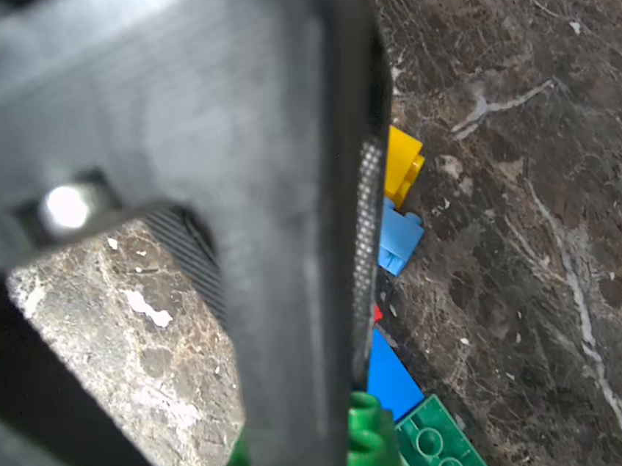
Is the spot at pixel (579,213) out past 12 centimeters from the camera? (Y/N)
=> Y.
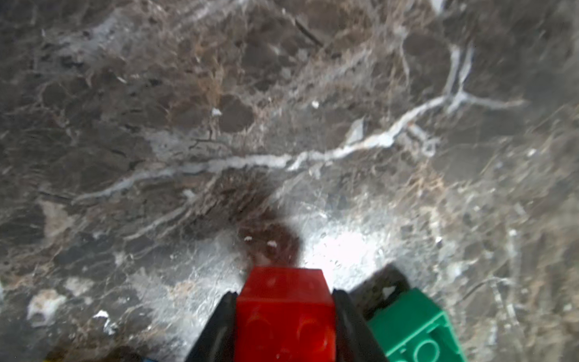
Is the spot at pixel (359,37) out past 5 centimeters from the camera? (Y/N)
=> Y.
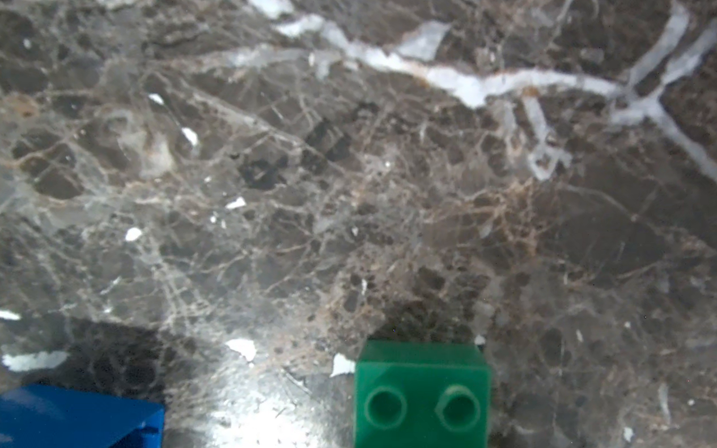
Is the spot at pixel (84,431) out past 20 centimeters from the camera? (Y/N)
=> N.
